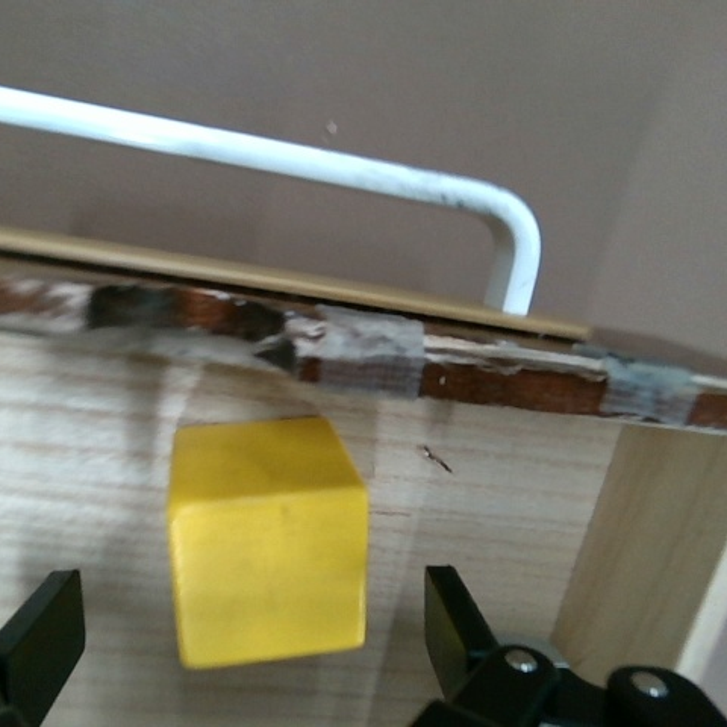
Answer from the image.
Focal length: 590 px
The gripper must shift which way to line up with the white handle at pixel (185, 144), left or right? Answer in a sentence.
From the hand's current position, the white handle at pixel (185, 144) is to the left.
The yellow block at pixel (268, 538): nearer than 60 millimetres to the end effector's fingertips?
Yep.
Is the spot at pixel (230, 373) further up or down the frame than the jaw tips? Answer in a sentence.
In the frame, the spot at pixel (230, 373) appears further up.
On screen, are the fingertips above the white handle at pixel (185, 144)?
Nope.
